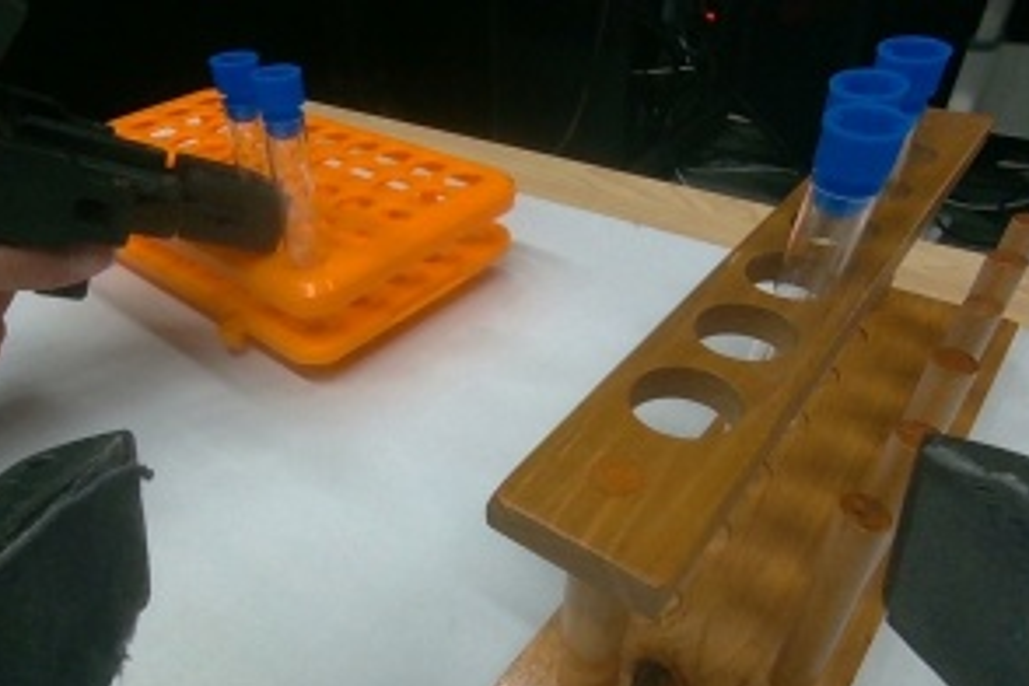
The side of the image the blue cap near [862, 134] must move toward to reach the blue-capped tube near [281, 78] is the left.
In the frame, the orange rack near [407, 201] relative to the blue cap near [862, 134] is on the left.
For the blue-capped tube versus the orange rack near [407, 201] in the camera frame, the vertical direction is up.
the depth move for the blue cap near [862, 134] to reach the orange rack near [407, 201], relative to the camera, is farther
the depth move for the blue-capped tube to reach the blue cap near [862, 134], relative to the camera, is closer
